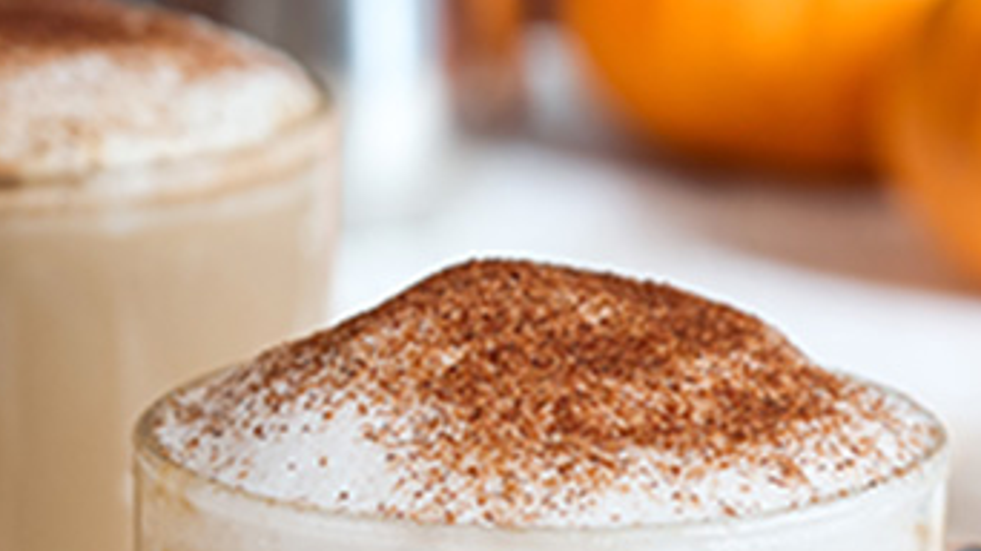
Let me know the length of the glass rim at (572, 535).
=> It comes to about 7.9 centimeters.
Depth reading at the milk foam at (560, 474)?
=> It's 42.1 centimeters away.
